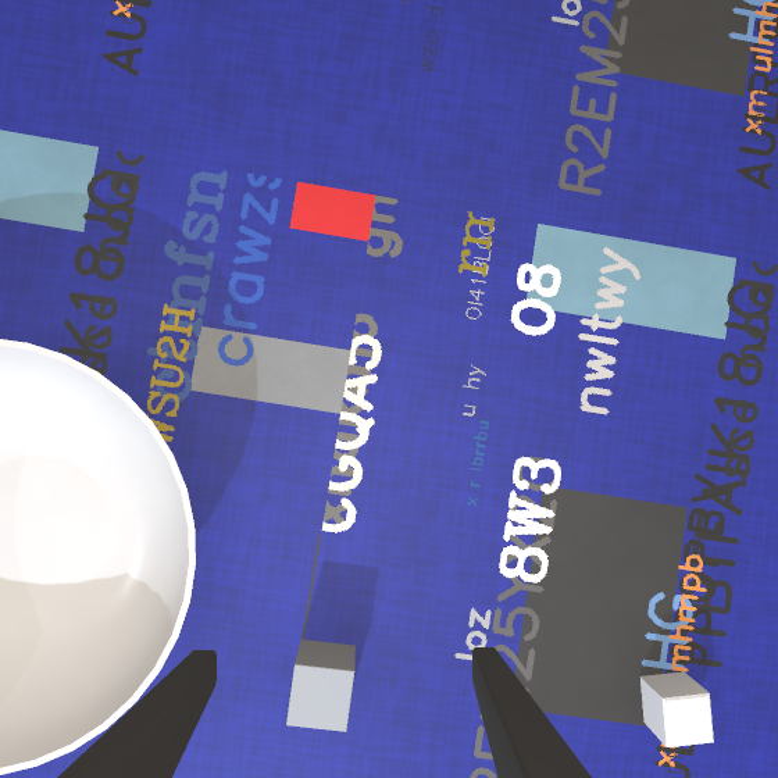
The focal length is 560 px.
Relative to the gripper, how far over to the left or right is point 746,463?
right by 21.3 cm
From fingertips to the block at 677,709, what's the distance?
23.3 cm
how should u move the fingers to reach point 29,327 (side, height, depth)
left by 17.7 cm, up by 9.8 cm, forward by 16.3 cm
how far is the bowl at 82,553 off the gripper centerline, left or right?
left by 14.6 cm
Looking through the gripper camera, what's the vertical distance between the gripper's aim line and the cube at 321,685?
down by 7.8 cm
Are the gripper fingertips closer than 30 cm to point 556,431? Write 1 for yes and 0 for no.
1
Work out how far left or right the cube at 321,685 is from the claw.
left by 2.0 cm
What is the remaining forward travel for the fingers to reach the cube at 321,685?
13.2 cm
